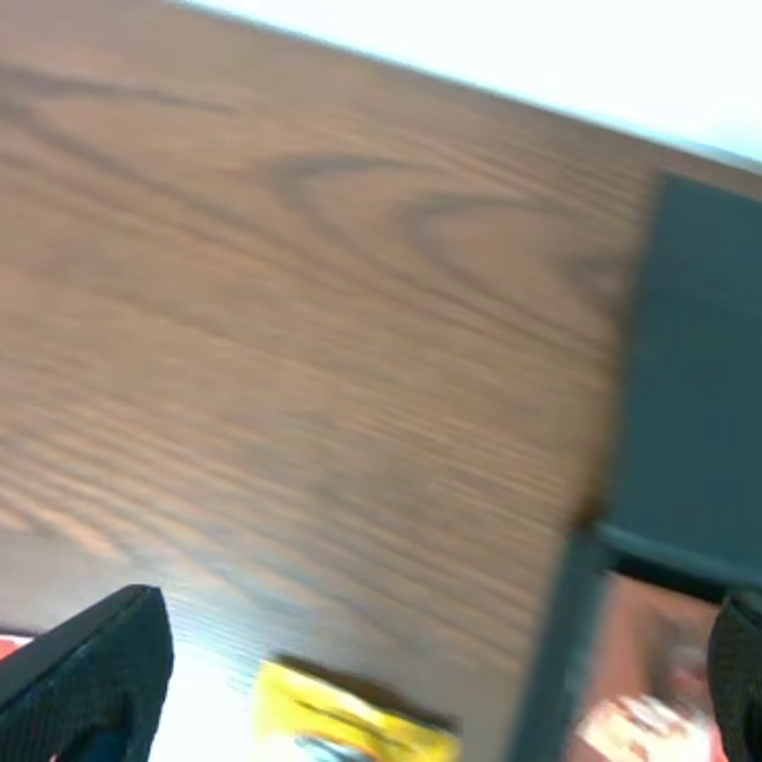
Going by the hand-eye camera, the hand must shift toward the yellow snack bag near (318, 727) down.
With respect to the gripper tips, the lateral displacement of the yellow snack bag is 61 millimetres to the left.
Ignoring sideways offset, the yellow snack bag is ahead of the fingertips along the gripper's pointing direction by 173 millimetres.
